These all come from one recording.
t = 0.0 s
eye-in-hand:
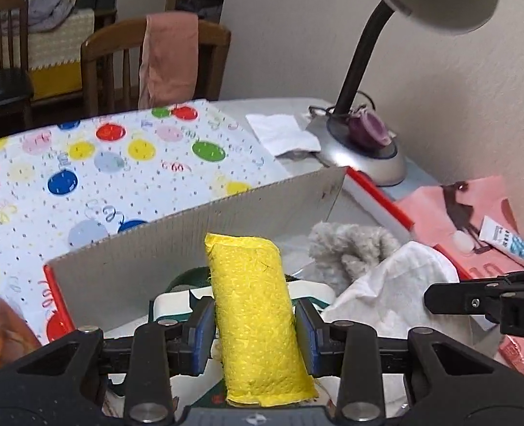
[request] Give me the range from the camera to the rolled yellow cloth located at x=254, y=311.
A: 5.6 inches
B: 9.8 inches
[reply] A
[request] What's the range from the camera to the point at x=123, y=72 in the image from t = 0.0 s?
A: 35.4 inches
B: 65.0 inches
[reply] A
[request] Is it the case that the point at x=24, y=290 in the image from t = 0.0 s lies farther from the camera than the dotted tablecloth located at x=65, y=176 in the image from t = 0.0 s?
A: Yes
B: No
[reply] B
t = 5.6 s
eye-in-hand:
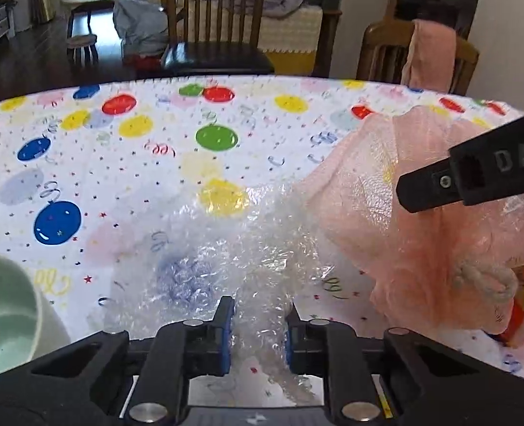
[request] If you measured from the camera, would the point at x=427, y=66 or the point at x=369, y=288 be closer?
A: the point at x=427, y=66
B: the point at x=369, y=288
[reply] B
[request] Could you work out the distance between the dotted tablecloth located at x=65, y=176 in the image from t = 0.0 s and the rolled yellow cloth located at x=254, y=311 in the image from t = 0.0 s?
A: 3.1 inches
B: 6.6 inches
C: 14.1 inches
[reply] C
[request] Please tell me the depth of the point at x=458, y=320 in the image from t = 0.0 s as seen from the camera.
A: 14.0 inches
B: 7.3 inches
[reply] B
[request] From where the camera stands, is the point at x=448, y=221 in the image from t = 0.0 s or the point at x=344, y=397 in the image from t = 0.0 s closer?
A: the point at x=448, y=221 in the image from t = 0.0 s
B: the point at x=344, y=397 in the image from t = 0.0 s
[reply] B
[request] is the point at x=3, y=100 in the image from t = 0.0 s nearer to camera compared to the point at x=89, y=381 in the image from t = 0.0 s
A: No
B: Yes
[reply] A
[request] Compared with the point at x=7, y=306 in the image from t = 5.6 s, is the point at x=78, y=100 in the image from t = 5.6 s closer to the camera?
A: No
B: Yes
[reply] A
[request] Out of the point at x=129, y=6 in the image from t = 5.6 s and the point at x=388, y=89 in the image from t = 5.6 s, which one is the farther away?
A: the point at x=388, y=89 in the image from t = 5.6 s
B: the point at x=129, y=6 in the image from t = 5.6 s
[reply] B
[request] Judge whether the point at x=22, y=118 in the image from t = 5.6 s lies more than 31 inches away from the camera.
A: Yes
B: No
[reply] B
